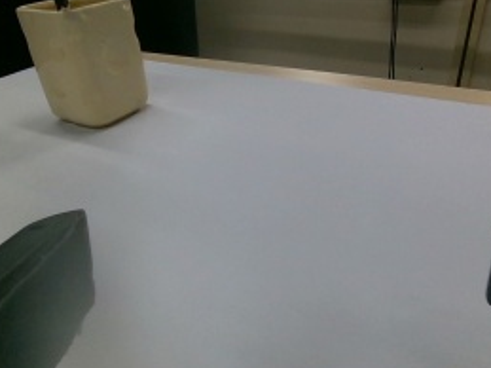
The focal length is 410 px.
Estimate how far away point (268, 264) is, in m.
0.225
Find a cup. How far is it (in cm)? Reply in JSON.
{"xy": [82, 42], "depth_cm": 35.2}
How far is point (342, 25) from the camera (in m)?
1.458
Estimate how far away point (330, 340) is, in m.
0.182
